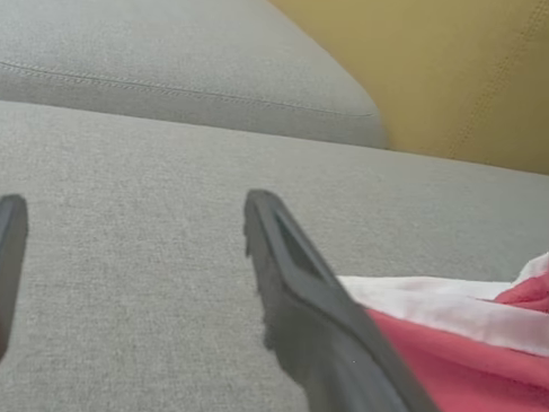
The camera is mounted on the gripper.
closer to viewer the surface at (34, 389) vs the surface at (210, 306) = the surface at (34, 389)
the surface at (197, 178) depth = 367 mm
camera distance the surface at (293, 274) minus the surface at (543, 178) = -549 mm
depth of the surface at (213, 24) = 725 mm
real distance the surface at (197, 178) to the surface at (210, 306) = 117 mm
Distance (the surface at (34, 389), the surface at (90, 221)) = 107 mm
